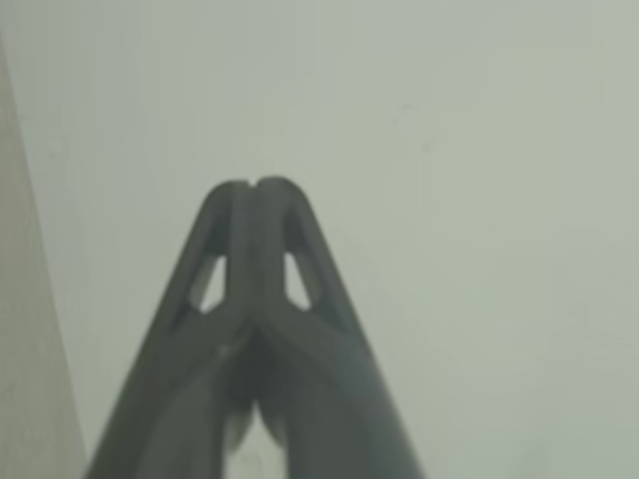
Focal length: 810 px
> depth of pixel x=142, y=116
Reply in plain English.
Pixel x=142, y=116 sits 0.652 meters from the camera.
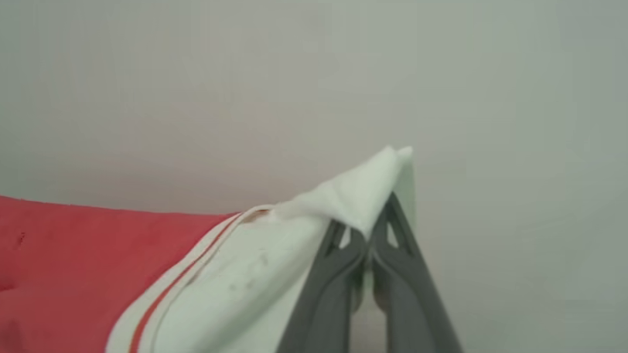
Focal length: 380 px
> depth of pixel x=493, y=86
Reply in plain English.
Pixel x=493, y=86 sits 0.237 meters from the camera.
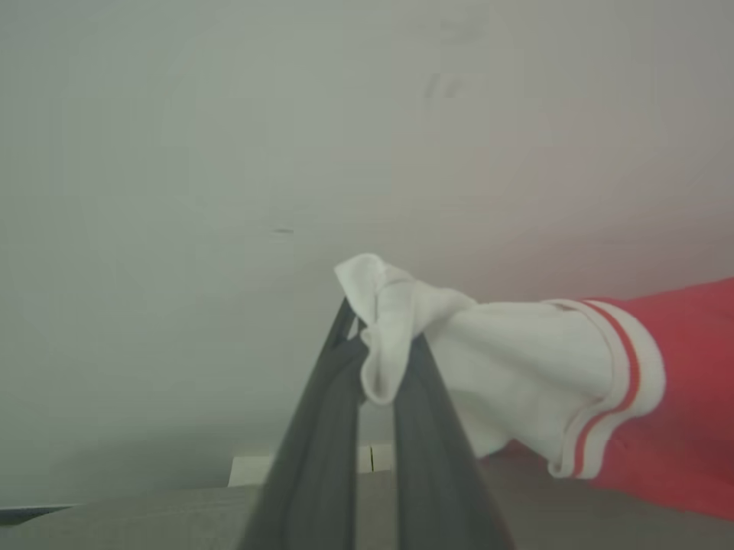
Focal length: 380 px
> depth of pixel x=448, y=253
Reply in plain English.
Pixel x=448, y=253 sits 0.286 meters from the camera.
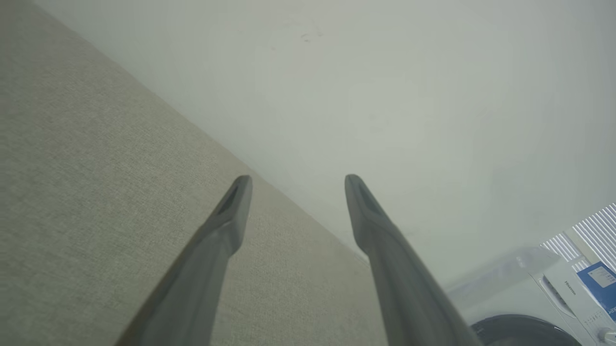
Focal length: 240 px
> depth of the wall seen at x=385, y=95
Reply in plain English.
The wall seen at x=385, y=95 sits 0.598 meters from the camera.
